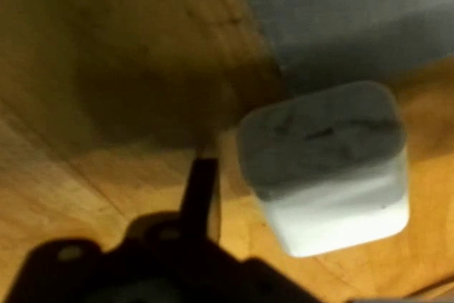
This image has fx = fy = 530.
**Quick one: is the white charger cube under 0.07 metres wide? Yes or no?**
Yes.

**Please tell me the depth of the white charger cube as seen from the camera. A rough figure will do.**
0.13 metres.

